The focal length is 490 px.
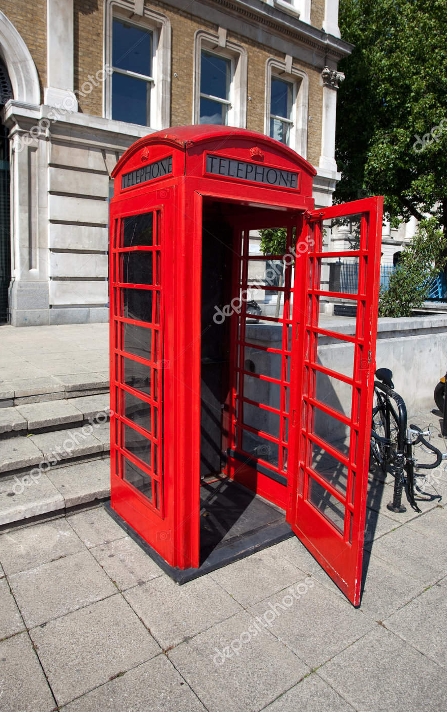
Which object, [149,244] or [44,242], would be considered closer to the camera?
[149,244]

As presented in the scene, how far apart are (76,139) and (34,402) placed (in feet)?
25.2

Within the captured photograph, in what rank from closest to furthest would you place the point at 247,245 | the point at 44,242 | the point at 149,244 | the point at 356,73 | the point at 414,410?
1. the point at 149,244
2. the point at 247,245
3. the point at 414,410
4. the point at 44,242
5. the point at 356,73

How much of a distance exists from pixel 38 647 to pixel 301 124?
16229mm

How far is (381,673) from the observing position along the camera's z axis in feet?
8.55

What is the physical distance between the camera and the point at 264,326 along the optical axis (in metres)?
4.94

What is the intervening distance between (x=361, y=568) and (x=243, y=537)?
0.95m

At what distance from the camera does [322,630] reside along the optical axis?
292 cm

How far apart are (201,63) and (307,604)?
45.6 ft

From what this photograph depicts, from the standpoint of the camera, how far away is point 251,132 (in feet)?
11.0

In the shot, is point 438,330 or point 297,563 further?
point 438,330

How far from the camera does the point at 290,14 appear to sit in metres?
14.7

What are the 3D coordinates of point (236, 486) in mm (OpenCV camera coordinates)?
(126, 1255, 4753)

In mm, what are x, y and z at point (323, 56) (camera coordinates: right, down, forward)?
(3227, -9698, 15834)

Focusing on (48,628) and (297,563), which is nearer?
(48,628)

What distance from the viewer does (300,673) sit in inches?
102

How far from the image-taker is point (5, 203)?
11.0m

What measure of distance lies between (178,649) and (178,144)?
9.53 ft

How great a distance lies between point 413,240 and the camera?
10.4 m

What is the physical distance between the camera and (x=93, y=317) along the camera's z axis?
454 inches

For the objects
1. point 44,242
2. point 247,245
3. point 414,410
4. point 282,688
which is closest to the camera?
point 282,688

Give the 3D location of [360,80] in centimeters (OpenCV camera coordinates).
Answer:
(532, -1072, 1904)

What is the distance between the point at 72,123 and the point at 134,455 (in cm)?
933
